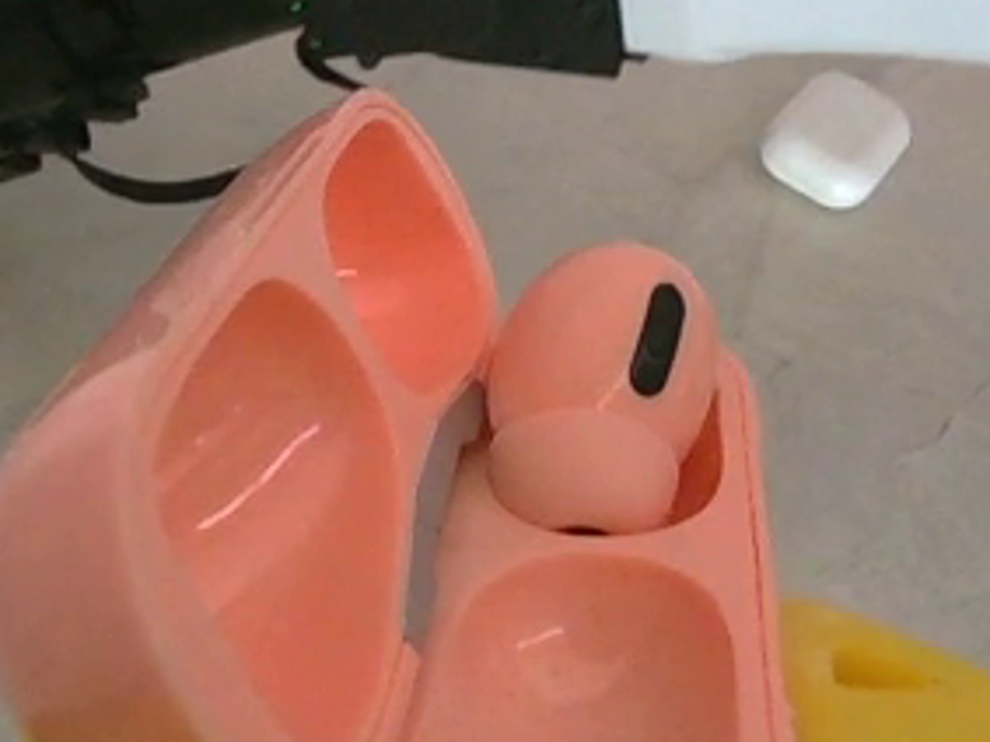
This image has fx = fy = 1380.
A grasp on the small closed white case at (837, 141) requires a jaw opening of about 1.8 in.
The nearer to the camera, of the salmon-pink charging case at (547, 726) and the small closed white case at (837, 141), is the salmon-pink charging case.
